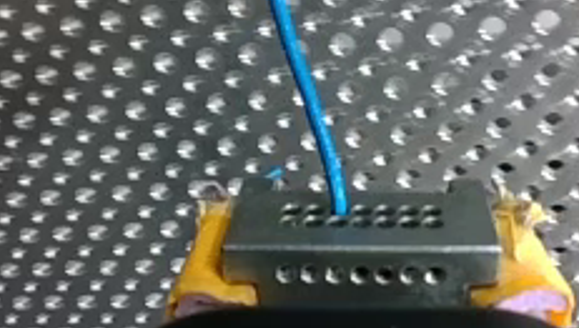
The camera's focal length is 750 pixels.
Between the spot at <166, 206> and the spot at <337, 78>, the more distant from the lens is the spot at <166, 206>.
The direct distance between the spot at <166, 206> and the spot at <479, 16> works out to 17.0 centimetres.
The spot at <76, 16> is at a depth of 33.9 centimetres.
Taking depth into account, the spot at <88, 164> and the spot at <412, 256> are 27.8 centimetres apart.
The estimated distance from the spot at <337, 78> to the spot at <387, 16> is 3.3 centimetres.
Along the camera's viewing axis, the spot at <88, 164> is 36.7 centimetres out.
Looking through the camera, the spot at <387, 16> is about 29.5 centimetres away.
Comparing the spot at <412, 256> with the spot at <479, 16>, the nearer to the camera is the spot at <412, 256>.
